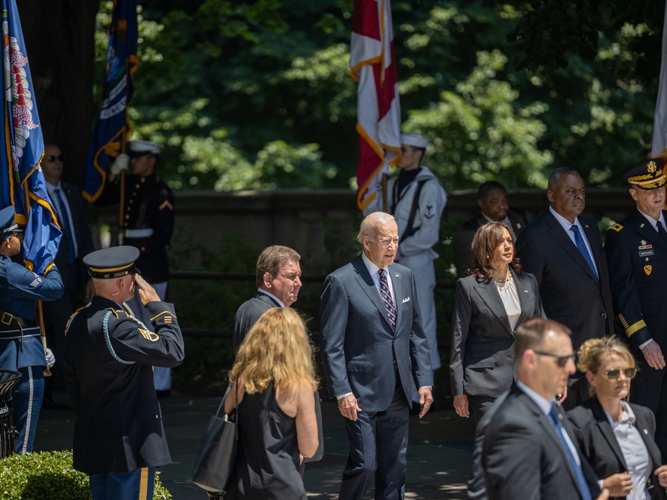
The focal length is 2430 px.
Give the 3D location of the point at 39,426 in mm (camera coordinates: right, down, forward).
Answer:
(-2531, 1522, 20938)

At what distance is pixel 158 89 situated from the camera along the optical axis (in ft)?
151

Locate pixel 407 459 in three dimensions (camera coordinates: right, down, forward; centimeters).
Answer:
(55, 155, 1795)

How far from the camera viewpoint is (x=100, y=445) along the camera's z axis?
12.0 meters

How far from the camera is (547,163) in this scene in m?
47.4

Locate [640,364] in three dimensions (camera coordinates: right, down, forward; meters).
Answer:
(1.94, 0.72, 15.28)

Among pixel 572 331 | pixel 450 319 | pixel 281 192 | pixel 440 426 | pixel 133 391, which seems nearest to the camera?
pixel 133 391

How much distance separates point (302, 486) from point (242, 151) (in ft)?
125

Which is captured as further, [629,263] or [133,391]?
[629,263]

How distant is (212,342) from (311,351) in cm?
1466

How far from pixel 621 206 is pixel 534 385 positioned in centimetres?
1678

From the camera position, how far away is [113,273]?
12.1 meters

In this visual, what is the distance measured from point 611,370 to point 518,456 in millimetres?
1763

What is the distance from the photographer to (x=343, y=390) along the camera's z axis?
43.9 feet

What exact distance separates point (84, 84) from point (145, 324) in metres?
12.9

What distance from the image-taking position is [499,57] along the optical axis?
153 ft

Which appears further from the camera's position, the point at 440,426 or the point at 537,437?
the point at 440,426

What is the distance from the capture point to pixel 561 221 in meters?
15.3

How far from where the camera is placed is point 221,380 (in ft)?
82.0

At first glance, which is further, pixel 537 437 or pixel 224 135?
pixel 224 135

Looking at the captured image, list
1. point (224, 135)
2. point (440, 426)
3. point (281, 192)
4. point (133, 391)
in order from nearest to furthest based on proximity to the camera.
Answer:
point (133, 391), point (440, 426), point (281, 192), point (224, 135)

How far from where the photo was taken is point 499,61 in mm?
46574

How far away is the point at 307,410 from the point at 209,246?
21756 mm
